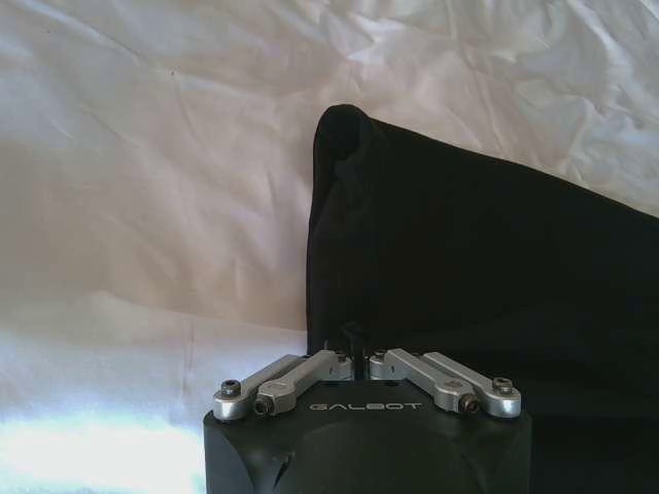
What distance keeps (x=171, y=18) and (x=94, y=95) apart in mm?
110

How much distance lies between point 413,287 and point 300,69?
226 mm

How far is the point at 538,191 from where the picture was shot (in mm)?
365

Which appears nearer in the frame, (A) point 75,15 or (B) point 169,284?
(B) point 169,284

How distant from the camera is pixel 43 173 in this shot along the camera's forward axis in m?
0.219

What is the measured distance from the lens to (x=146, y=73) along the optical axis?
0.928 ft

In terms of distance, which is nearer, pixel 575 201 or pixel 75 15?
pixel 75 15

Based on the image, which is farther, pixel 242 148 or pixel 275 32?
pixel 275 32

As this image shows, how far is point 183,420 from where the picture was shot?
198 mm

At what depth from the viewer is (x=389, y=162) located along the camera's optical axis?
1.027 feet

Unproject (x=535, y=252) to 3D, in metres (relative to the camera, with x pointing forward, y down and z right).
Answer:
(0.330, 0.000, 0.167)

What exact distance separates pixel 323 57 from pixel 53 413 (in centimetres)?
36.8

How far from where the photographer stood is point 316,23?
0.425 m

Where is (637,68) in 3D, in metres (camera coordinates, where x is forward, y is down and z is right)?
(0.696, -0.318, 0.530)

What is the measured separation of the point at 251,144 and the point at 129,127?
8.0 centimetres

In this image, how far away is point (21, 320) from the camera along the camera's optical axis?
190 mm

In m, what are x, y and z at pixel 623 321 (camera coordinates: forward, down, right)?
(0.324, 0.056, 0.236)

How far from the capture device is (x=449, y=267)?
29.5 cm

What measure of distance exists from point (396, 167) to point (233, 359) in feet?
0.622

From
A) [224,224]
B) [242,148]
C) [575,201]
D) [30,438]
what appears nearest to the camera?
[30,438]

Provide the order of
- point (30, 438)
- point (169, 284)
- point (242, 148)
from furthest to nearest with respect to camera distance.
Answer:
point (242, 148) > point (169, 284) > point (30, 438)

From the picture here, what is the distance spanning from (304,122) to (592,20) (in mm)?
772

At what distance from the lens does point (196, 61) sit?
12.28 inches
